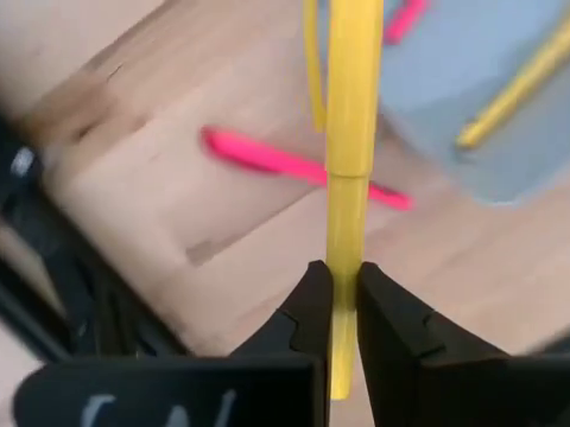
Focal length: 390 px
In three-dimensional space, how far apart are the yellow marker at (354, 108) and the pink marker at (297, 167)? 15.3 cm.
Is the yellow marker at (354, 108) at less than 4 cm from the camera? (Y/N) N.
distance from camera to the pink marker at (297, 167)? 23.6 cm.
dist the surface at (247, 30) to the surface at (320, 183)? 9.9 cm.
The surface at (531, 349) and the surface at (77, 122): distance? 35.3 cm.
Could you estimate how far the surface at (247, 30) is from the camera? 22.4 cm.
